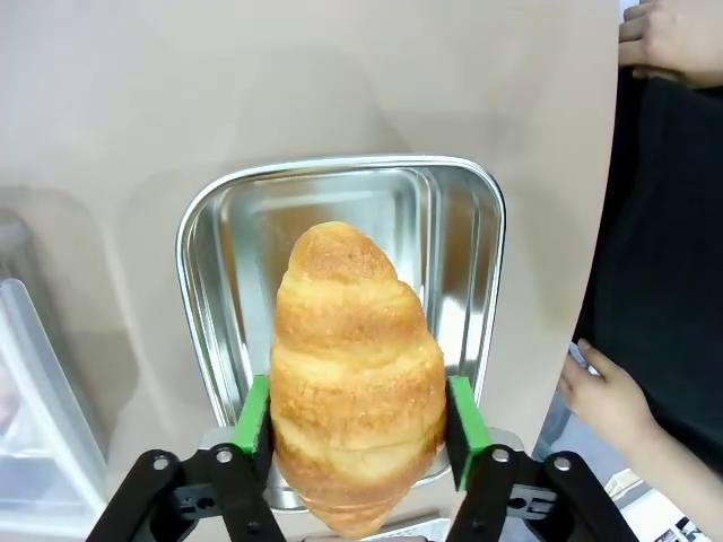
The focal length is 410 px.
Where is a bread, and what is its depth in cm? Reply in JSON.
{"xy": [356, 361], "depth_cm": 11.0}
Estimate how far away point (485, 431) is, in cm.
10.6
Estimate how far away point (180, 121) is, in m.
0.160
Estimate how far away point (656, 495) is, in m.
0.621
